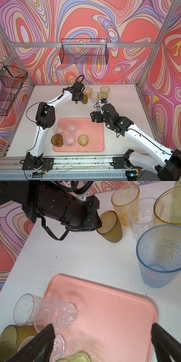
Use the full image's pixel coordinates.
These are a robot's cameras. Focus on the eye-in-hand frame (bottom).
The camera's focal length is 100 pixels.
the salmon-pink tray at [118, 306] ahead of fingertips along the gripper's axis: 15.2 centimetres.
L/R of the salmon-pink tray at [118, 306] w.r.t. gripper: Right.
